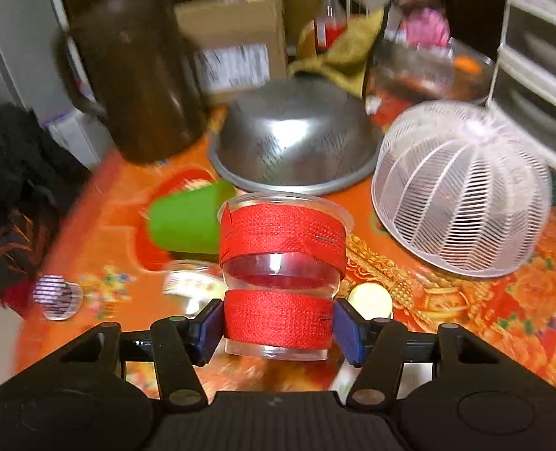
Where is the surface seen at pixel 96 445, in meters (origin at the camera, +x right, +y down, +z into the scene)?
(-0.031, 0.037, 0.036)

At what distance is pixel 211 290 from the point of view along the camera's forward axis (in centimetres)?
21.8

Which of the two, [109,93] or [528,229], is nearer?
[528,229]

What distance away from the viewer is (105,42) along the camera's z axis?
317 mm

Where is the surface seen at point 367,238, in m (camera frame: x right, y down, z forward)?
(0.094, 0.013, 0.318)

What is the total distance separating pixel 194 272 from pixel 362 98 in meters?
0.425

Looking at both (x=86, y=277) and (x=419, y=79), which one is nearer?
(x=86, y=277)

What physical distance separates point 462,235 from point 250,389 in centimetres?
22.8

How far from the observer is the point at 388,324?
0.095 m

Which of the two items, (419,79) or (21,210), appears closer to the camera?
(419,79)

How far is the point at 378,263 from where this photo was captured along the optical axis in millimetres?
296

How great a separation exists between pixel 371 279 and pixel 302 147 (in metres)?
0.173

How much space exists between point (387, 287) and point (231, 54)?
1.444 feet

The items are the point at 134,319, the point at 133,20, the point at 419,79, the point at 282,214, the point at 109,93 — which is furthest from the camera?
the point at 419,79

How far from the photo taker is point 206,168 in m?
0.424

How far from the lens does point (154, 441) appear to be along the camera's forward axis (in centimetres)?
4.1

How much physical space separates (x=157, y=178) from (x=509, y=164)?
438 mm

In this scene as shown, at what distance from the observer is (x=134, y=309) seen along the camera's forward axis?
0.933 feet

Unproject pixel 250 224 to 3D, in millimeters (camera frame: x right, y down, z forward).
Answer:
(-11, 0, 128)

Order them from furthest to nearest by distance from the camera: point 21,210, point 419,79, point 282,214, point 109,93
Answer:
1. point 21,210
2. point 419,79
3. point 109,93
4. point 282,214

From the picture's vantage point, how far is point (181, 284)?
221 millimetres

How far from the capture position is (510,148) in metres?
0.249

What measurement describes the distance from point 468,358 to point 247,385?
0.653 ft
